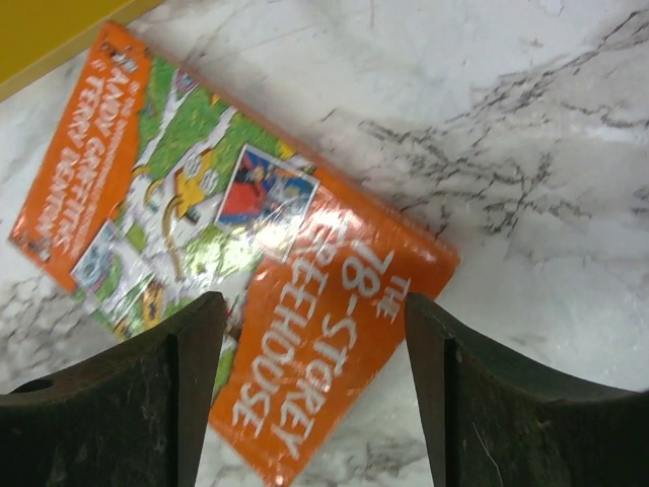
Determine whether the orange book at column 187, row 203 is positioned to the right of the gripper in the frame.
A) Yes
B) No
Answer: B)
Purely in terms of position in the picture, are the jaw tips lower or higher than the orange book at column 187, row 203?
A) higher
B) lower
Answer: B)
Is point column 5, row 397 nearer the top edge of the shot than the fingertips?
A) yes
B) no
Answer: B)
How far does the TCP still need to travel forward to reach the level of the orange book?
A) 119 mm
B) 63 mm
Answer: B)
